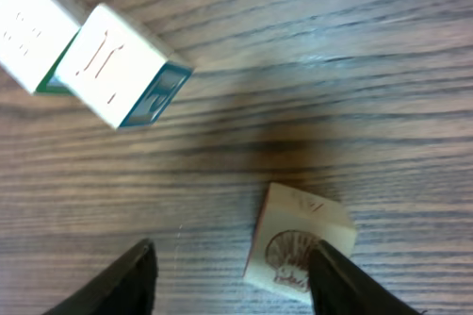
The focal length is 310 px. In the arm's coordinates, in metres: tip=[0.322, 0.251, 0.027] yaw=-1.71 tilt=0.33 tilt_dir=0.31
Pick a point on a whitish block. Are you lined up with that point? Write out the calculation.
Whitish block: at (34, 18)
Spot straight below the gripper: (244, 213)
Gap right in the image: about -0.071 m
Gap up in the image: about 0.077 m
Image right, in the arm's axes = (cos(yaw), sin(yaw)) = (cos(-1.71), sin(-1.71)) = (-0.139, -0.990)
Image up, in the arm's axes = (-sin(yaw), cos(yaw)) = (0.990, -0.139)
Move = gap right * image right + gap up * image up = -0.071 * (-0.139, -0.990) + 0.077 * (0.990, -0.139) = (0.086, 0.060) m
Target = tip + move = (0.322, 0.251) + (0.086, 0.060) = (0.408, 0.311) m
Length of the move = sqrt(0.086^2 + 0.060^2) = 0.105 m
Lined up (within 0.02 m)? 0.105 >= 0.02, so no
